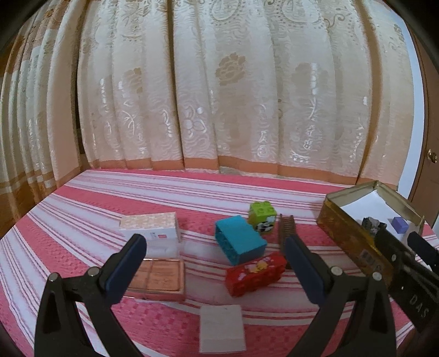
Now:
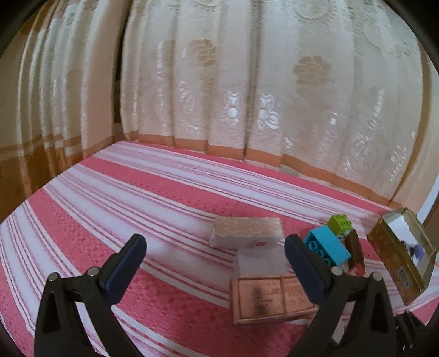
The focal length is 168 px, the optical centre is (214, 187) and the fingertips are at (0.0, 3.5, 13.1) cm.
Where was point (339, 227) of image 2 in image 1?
[255, 215]
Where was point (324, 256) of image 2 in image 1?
[229, 246]
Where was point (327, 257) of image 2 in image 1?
[231, 247]
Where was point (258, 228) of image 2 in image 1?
[151, 222]
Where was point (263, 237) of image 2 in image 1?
[156, 229]
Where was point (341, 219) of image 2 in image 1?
[261, 206]
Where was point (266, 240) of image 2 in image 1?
[163, 232]
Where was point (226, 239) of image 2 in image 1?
[127, 232]
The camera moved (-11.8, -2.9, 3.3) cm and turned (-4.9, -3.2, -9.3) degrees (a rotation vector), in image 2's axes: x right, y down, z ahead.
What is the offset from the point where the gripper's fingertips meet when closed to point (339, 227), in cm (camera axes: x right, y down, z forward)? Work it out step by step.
Match in image 1: (255, 215)
Lens distortion: too large to triangulate
Depth ~ 19.0 cm
Right of the camera ~ 18.2 cm
Down from the camera ~ 5.8 cm
Offset = (right, down, depth) - fingertips = (18.2, 5.8, 19.0) - (0.0, 3.5, 13.1) = (18.2, 2.3, 5.9) cm
Between the fingers? no
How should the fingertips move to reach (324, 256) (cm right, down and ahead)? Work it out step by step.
Match in image 1: (229, 246)
Lens distortion: too large to triangulate
Depth ~ 16.1 cm
Right of the camera ~ 13.5 cm
Down from the camera ~ 8.4 cm
Offset = (right, down, depth) - fingertips = (13.5, 8.4, 16.1) - (0.0, 3.5, 13.1) = (13.5, 4.9, 3.0) cm
Between the fingers? no
